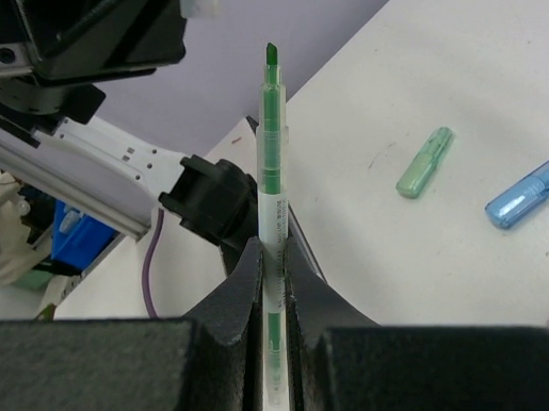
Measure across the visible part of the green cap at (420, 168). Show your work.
Physical size ≈ 8.7 cm
Opposite edges: (402, 196), (449, 128)
Apparent size = sqrt((449 - 402)^2 + (196 - 128)^2) = 83 px
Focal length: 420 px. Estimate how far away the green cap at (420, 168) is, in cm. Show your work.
Distance = focal length * physical size / apparent size = 420 * 8.7 / 83 = 44.0 cm
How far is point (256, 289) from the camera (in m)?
0.100
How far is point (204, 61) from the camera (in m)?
0.684
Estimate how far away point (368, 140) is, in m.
0.525
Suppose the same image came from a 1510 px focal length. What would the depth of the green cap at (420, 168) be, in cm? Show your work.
Distance = focal length * physical size / apparent size = 1510 * 8.7 / 83 = 158.3 cm
